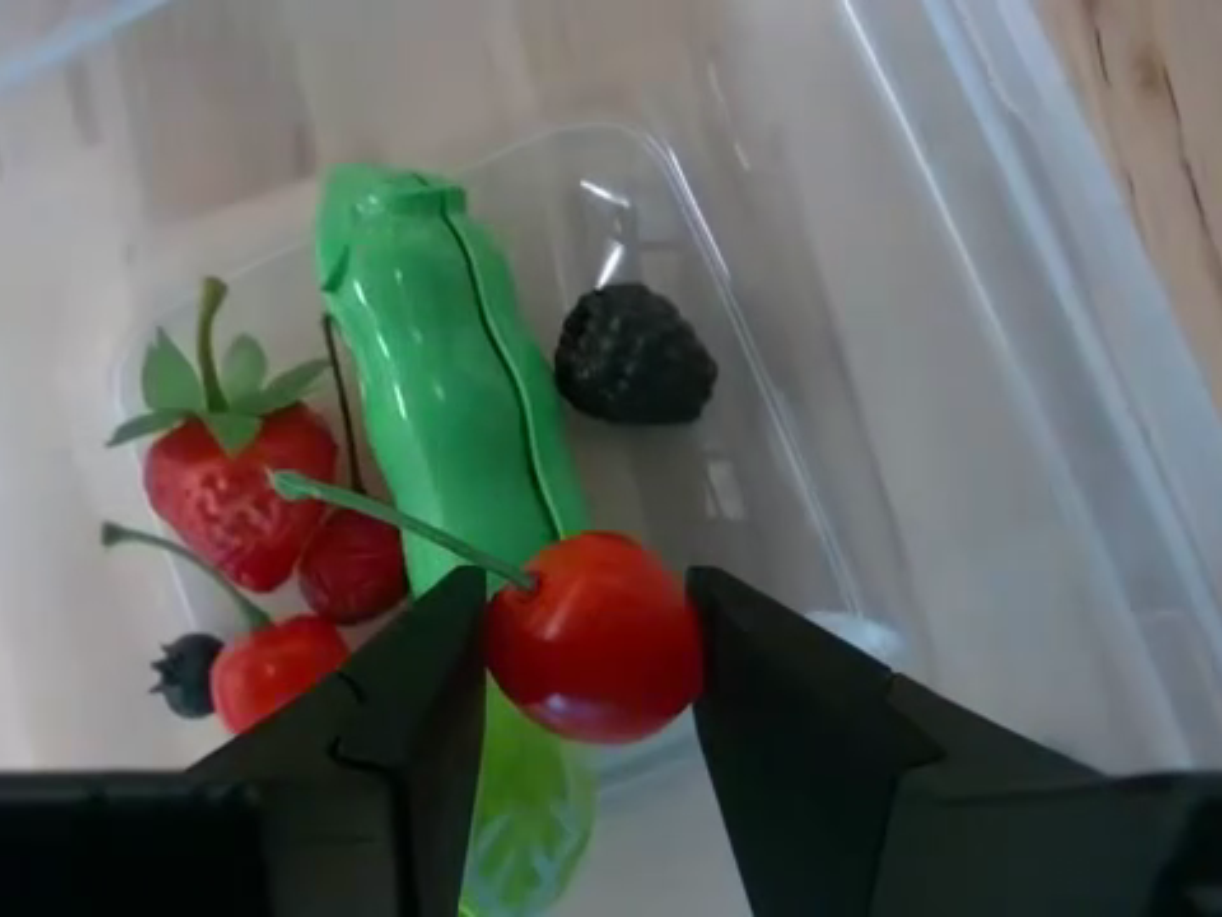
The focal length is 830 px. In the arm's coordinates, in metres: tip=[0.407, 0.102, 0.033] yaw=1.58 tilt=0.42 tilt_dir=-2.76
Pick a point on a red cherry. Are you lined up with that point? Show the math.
Red cherry: pixel (596, 627)
Going straight down, the gripper lands at: (602, 609)
Error right in the image ≈ 0.001 m
Error up in the image ≈ 0.000 m
Image right, in the arm's axes = (cos(yaw), sin(yaw)) = (cos(1.58), sin(1.58)) = (-0.009, 1.000)
Image up, in the arm's axes = (-sin(yaw), cos(yaw)) = (-1.000, -0.009)
Move = error right · image right + error up · image up = 0.001 · (-0.009, 1.000) + 0.000 · (-1.000, -0.009) = (0.000, 0.001) m
Target = tip + move = (0.407, 0.102) + (0.000, 0.001) = (0.407, 0.103) m
Length of the move = √(0.000² + 0.001²) = 0.001 m
Lined up (within 0.02 m)? 0.001 < 0.02, so yes
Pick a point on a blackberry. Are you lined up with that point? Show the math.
Blackberry: pixel (635, 352)
Going straight down, the gripper lands at: (602, 609)
Error right in the image ≈ 0.003 m
Error up in the image ≈ 0.038 m
Image right, in the arm's axes = (cos(yaw), sin(yaw)) = (cos(1.58), sin(1.58)) = (-0.009, 1.000)
Image up, in the arm's axes = (-sin(yaw), cos(yaw)) = (-1.000, -0.009)
Move = error right · image right + error up · image up = 0.003 · (-0.009, 1.000) + 0.038 · (-1.000, -0.009) = (-0.038, 0.003) m
Target = tip + move = (0.407, 0.102) + (-0.038, 0.003) = (0.369, 0.105) m
Length of the move = √((-0.038)² + 0.003²) = 0.038 m
Lined up (within 0.02 m)? 0.038 ≥ 0.02, so no
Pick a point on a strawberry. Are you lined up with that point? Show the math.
Strawberry: pixel (227, 500)
Going straight down, the gripper lands at: (602, 609)
Error right in the image ≈ -0.061 m
Error up in the image ≈ 0.015 m
Image right, in the arm's axes = (cos(yaw), sin(yaw)) = (cos(1.58), sin(1.58)) = (-0.009, 1.000)
Image up, in the arm's axes = (-sin(yaw), cos(yaw)) = (-1.000, -0.009)
Move = error right · image right + error up · image up = -0.061 · (-0.009, 1.000) + 0.015 · (-1.000, -0.009) = (-0.014, -0.061) m
Target = tip + move = (0.407, 0.102) + (-0.014, -0.061) = (0.393, 0.041) m
Length of the move = √((-0.014)² + (-0.061)²) = 0.063 m
Lined up (within 0.02 m)? 0.063 ≥ 0.02, so no
